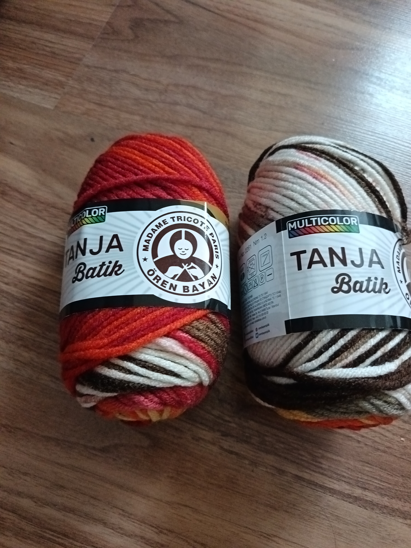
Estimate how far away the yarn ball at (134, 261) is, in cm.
21.3
